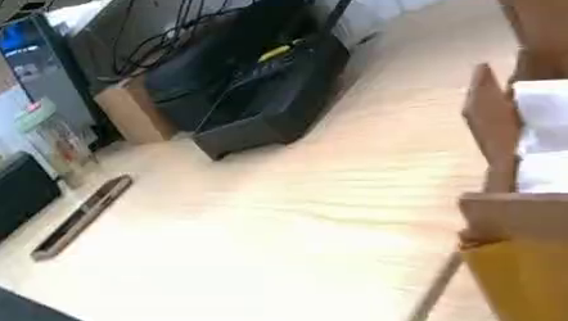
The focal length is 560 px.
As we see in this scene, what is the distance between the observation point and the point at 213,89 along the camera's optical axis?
2.377 feet

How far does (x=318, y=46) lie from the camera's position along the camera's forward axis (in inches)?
22.77

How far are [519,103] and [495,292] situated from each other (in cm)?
6.6

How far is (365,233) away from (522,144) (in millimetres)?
149

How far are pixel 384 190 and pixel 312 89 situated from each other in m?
0.22

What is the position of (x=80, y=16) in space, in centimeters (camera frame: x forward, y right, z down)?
(100.6, -37.0, -26.4)

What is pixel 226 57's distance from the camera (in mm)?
720

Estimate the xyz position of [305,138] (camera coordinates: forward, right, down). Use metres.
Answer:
(0.536, 0.021, -0.022)

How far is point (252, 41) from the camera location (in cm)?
73.2

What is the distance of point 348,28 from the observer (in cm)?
79.0

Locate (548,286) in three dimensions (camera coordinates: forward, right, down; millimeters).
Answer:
(166, 79, 38)

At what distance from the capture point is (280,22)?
0.75 meters

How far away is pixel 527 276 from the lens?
16.9cm

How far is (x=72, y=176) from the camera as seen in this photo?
1056 millimetres

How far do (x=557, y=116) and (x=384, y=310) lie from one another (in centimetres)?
12.3

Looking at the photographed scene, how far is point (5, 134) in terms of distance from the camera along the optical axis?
1.29 m
